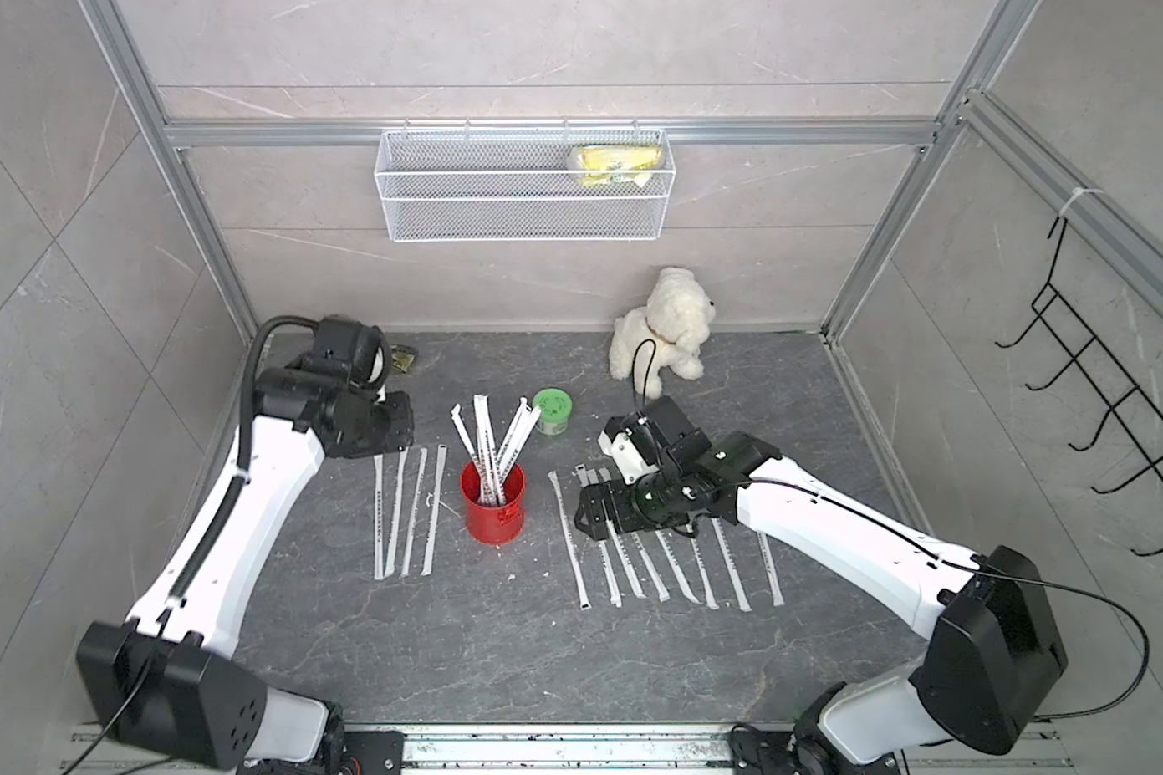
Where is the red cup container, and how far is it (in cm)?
(496, 525), 88.7 cm
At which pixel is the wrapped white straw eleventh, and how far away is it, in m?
(404, 453), 1.039 m
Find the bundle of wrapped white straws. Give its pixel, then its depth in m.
(492, 460), 0.896 m
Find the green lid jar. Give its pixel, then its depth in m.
(555, 406), 1.050 m
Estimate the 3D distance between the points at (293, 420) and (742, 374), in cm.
90.6
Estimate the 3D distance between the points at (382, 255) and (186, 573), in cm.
79.4
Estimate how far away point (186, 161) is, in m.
0.980
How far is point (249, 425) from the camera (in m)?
0.508
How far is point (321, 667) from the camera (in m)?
0.830
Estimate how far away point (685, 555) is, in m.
0.931
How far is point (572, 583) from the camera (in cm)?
89.8
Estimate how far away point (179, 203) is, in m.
1.009
